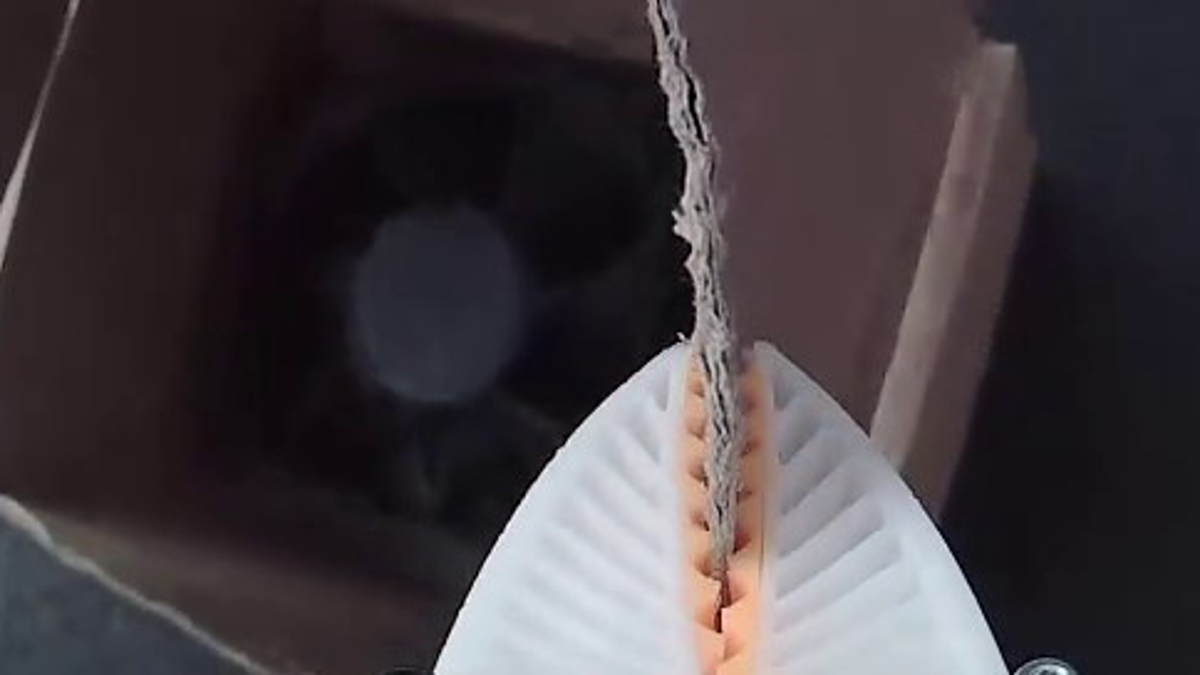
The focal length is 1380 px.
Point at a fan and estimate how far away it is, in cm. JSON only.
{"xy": [432, 296], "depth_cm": 27.0}
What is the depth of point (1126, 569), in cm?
25.1
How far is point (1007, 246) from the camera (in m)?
0.259
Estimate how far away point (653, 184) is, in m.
0.265
